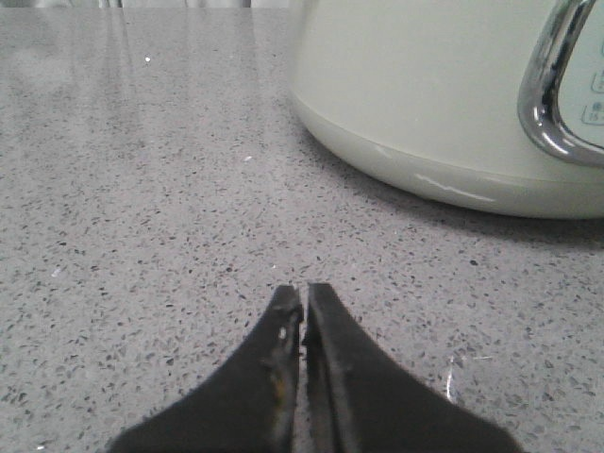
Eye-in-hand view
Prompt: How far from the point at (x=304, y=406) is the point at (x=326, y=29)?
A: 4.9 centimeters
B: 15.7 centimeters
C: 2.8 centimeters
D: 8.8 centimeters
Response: B

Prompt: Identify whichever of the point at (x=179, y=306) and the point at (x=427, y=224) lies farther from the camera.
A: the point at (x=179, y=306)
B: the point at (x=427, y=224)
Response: B

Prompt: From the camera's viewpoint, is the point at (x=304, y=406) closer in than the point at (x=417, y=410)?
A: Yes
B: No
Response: B

